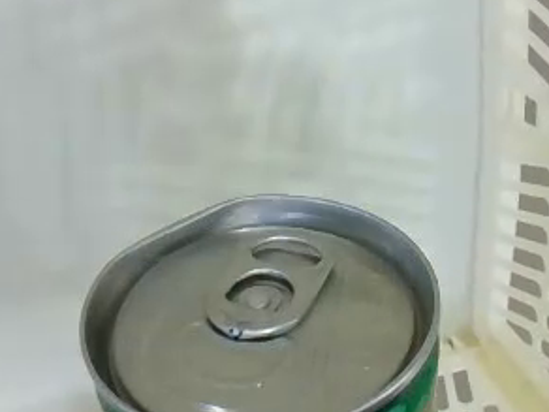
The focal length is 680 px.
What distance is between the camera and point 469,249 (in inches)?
10.97

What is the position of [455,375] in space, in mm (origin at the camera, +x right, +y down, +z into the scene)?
(79, 72, 282)

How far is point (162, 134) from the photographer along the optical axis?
0.229m

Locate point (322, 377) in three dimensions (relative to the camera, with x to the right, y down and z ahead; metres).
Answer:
(0.007, 0.024, 0.093)

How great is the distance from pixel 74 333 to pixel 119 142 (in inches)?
3.16

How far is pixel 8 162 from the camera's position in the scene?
0.219 meters

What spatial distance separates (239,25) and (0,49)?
3.06 inches

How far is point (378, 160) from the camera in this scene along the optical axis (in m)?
0.253

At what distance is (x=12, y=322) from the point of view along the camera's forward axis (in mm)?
244

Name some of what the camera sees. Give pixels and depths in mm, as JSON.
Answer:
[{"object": "green can", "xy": [260, 375], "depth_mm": 94}]

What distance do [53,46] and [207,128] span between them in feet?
0.195

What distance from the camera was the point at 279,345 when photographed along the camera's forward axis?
9.8 cm

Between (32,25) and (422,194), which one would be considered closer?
(32,25)

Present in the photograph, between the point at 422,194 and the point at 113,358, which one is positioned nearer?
the point at 113,358

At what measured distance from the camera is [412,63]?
0.783ft

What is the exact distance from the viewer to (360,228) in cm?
11.3

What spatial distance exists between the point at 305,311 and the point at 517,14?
6.47 inches

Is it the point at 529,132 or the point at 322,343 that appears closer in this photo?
the point at 322,343
